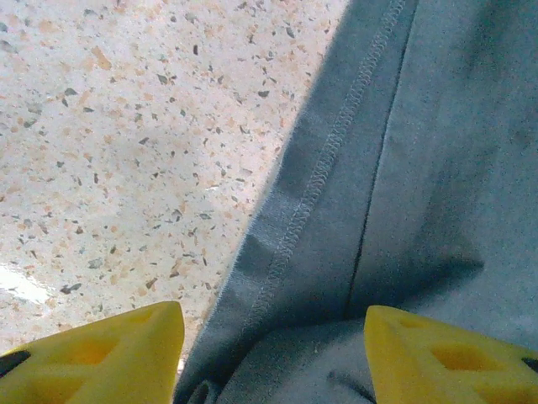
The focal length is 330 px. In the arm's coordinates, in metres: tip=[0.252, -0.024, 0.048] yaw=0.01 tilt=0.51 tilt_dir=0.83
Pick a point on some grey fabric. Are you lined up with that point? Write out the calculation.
Grey fabric: at (400, 204)
Spot straight below the gripper: (239, 278)
Offset right in the picture ≈ 0.076 m
Offset up in the picture ≈ 0.026 m
Picture right, in the arm's axes = (cos(yaw), sin(yaw)) = (cos(0.01), sin(0.01)) = (1.000, 0.010)
Picture up, in the arm's axes = (-sin(yaw), cos(yaw)) = (-0.010, 1.000)
Move = offset right × picture right + offset up × picture up = 0.076 × (1.000, 0.010) + 0.026 × (-0.010, 1.000) = (0.076, 0.027) m
New position = tip + move = (0.252, -0.024) + (0.076, 0.027) = (0.328, 0.003) m
Distance to move = √(0.076² + 0.027²) = 0.081 m
Lined up (within 0.02 m)? 0.081 ≥ 0.02, so no
